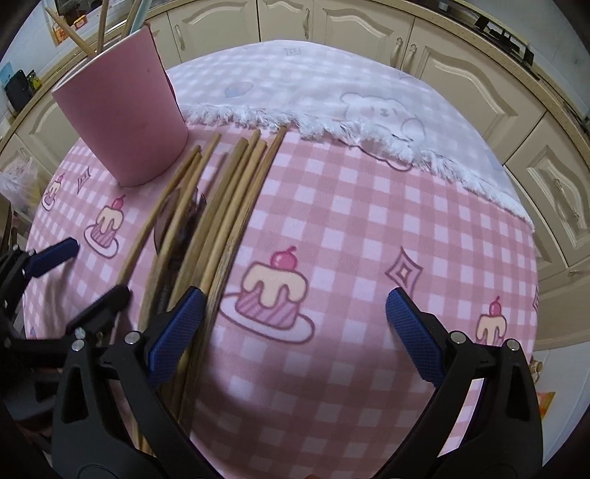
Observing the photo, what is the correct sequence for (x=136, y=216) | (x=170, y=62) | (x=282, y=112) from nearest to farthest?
(x=136, y=216), (x=282, y=112), (x=170, y=62)

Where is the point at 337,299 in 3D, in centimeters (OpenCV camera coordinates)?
(2.2, 3.9, 11.6)

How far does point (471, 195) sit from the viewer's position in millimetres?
145

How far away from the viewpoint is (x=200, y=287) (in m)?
0.115

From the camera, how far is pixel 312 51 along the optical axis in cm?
23.3

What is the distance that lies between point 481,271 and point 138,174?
26.1 cm

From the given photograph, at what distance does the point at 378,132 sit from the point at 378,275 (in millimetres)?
110

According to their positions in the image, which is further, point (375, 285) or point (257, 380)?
point (375, 285)

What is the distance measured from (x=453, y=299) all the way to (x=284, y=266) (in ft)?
0.354

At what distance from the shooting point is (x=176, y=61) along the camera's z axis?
0.723m

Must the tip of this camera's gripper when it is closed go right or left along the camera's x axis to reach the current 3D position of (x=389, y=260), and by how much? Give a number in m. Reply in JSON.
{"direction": "right", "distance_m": 0.053}

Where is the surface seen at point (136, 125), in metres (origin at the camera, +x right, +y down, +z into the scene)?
(-0.105, -0.067, 0.111)

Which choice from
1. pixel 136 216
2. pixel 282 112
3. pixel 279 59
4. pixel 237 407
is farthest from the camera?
pixel 279 59

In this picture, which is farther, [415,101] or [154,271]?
[415,101]

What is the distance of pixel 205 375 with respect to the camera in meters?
0.097

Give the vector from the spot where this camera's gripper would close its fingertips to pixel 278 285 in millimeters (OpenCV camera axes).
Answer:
(-11, -5, -9)

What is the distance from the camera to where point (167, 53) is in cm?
65.6

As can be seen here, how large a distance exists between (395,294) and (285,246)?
0.214 ft

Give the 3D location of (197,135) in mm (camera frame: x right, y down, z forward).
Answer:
(-84, -78, 169)

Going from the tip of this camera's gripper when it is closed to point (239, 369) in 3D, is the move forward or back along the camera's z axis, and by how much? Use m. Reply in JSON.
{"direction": "back", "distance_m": 0.029}

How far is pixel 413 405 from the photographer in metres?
0.087

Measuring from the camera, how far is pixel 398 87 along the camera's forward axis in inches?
7.85

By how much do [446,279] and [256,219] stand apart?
12.5cm

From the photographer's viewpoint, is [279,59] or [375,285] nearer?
[375,285]

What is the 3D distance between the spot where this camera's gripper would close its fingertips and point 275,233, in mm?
36

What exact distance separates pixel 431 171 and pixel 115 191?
261mm

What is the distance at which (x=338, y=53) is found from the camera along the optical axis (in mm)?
232
